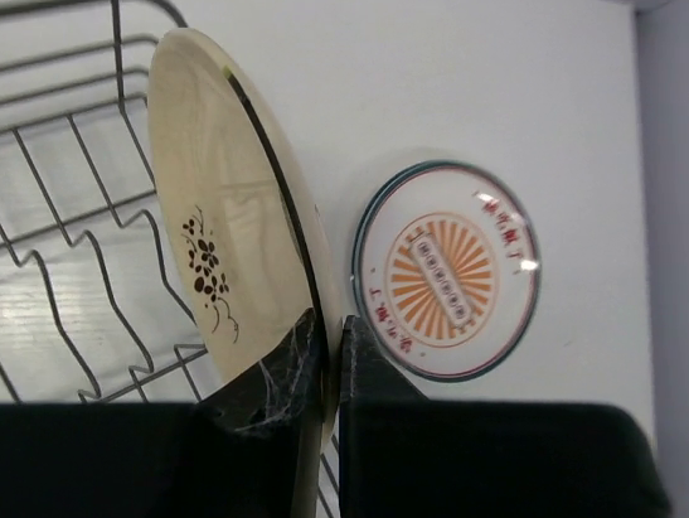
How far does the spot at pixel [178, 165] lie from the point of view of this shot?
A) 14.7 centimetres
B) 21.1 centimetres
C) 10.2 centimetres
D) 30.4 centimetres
B
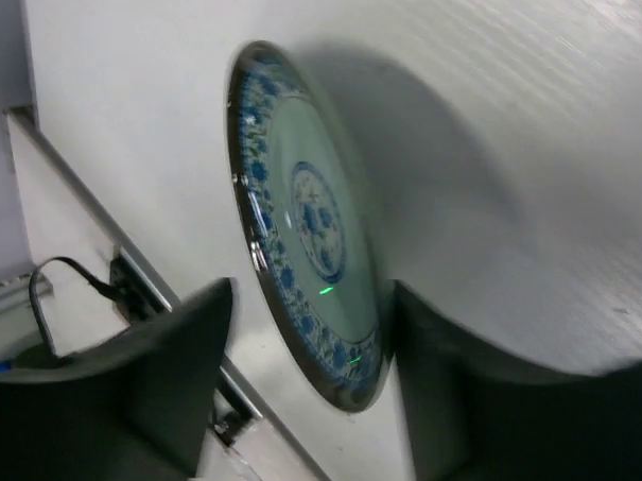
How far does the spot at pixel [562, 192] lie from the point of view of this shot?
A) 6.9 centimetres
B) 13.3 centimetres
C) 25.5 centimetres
B
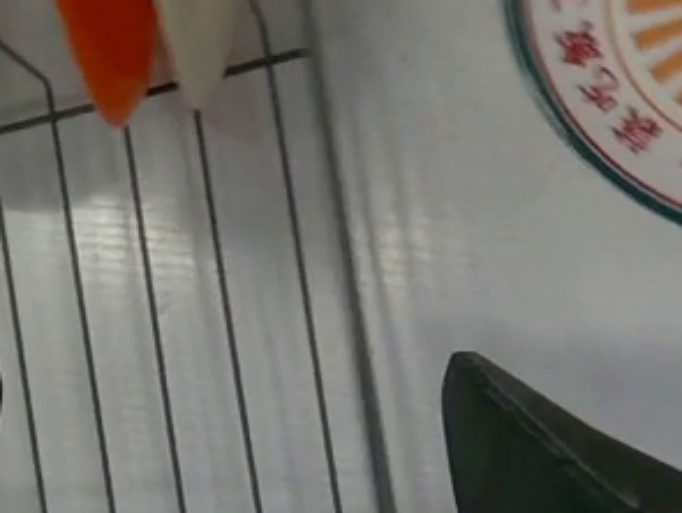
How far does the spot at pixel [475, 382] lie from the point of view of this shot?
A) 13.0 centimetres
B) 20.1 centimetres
A
